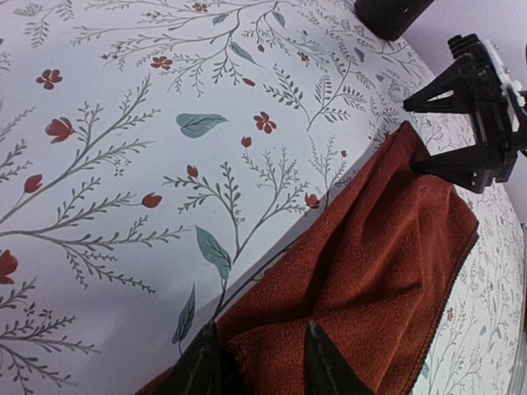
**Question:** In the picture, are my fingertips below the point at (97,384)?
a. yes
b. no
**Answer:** b.

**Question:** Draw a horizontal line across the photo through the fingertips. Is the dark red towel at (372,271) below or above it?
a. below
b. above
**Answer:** b.

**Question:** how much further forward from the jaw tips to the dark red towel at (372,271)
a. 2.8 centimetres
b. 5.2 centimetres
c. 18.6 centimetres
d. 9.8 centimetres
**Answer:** b.

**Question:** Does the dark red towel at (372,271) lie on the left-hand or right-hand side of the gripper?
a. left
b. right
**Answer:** b.

